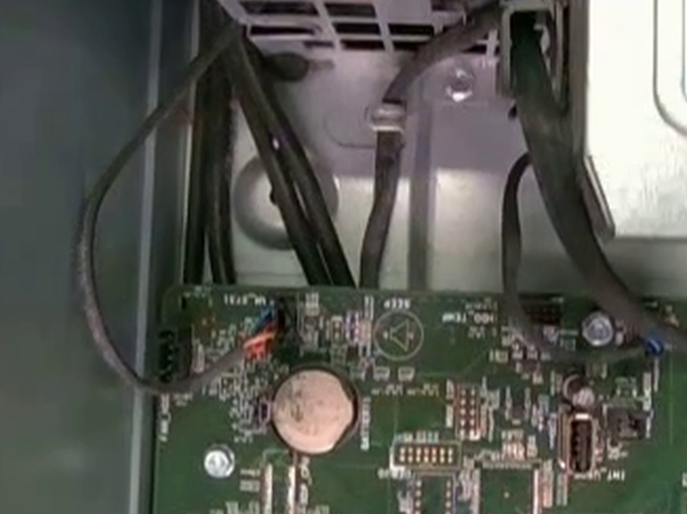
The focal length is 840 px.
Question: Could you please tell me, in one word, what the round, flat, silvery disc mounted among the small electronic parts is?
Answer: Battery

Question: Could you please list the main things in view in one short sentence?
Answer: A green circuit board with a coin cell battery, several dark cables, screws and metal casing panels are in view.

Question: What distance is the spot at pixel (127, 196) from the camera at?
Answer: About 203 millimetres

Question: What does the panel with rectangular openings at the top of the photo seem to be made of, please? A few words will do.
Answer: Light grey metal

